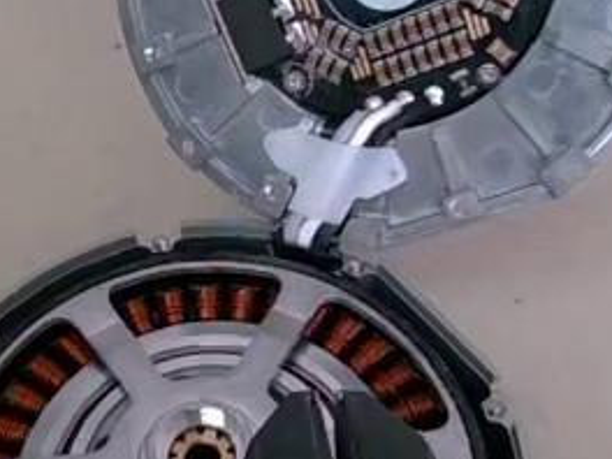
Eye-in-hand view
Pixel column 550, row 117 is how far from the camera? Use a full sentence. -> The camera sees pixel column 550, row 117 at a depth of 14.6 cm.
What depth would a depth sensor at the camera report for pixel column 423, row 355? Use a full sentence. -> Measured from the camera, pixel column 423, row 355 is 14.4 cm away.
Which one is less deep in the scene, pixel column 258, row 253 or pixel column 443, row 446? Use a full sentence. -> Between pixel column 443, row 446 and pixel column 258, row 253, the nearer to the camera turns out to be pixel column 443, row 446.
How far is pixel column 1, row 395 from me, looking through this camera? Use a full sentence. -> The camera sees pixel column 1, row 395 at a depth of 14.3 cm.
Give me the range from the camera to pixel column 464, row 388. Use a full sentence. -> In this image, the depth of pixel column 464, row 388 is roughly 14.2 cm.
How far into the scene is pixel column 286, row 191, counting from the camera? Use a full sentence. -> The depth of pixel column 286, row 191 is 15.6 cm.
